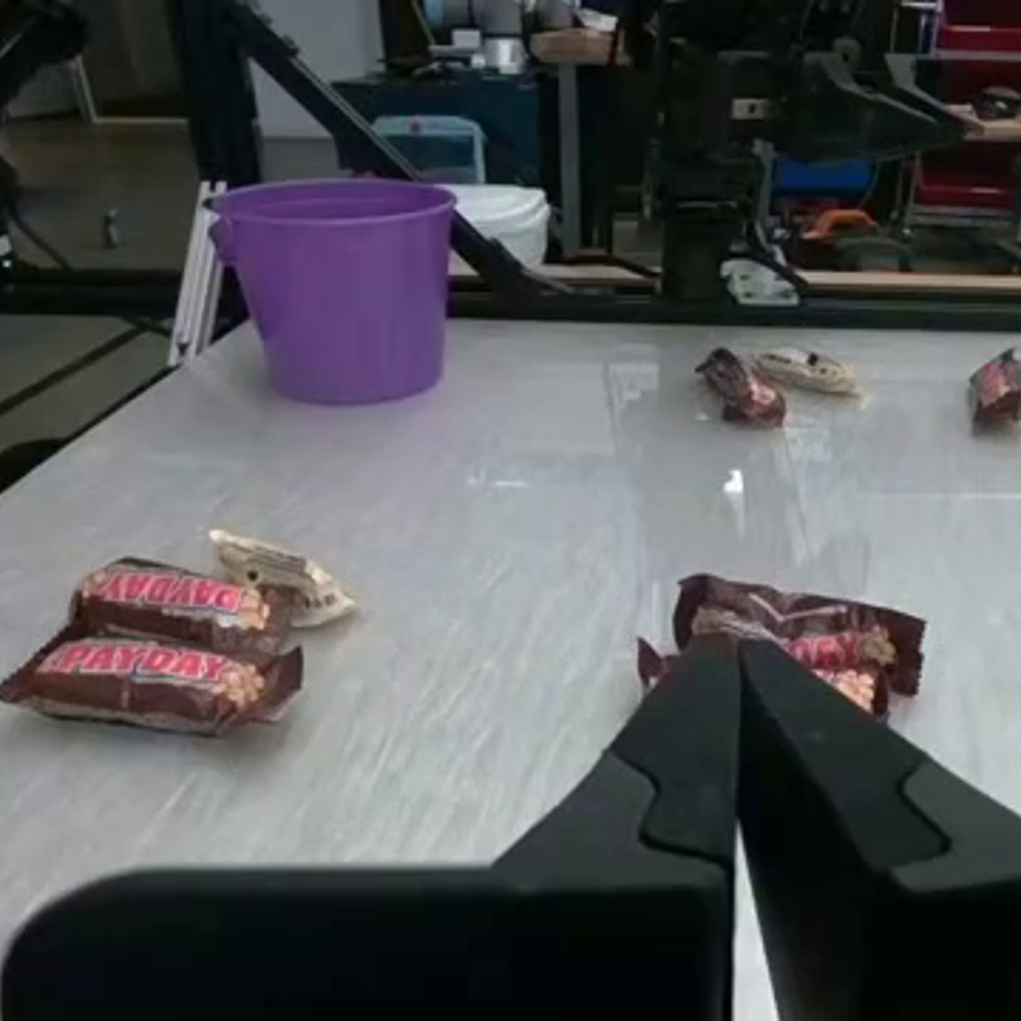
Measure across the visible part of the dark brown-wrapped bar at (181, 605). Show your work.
True size ≈ 7.7 cm
Edges: (76, 591), (287, 619)
Apparent size = √((287 − 76)² + (619 − 591)²) = 213 px
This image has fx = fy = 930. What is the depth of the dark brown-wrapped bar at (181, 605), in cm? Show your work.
Distance = focal length × true size ÷ apparent size = 930 × 7.7 ÷ 213 = 33.6 cm
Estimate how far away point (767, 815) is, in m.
0.086
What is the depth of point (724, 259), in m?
0.731
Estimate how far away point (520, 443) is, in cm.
53.3
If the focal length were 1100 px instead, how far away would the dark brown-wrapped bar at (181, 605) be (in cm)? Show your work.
Distance = focal length × true size ÷ apparent size = 1100 × 7.7 ÷ 213 = 39.8 cm
